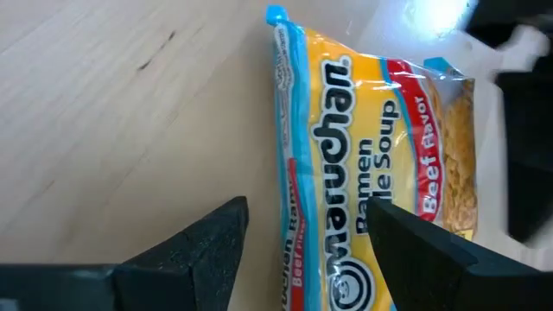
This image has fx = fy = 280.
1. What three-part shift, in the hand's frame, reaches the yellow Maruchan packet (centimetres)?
3.0 to the right, 2.7 up and 1.8 forward
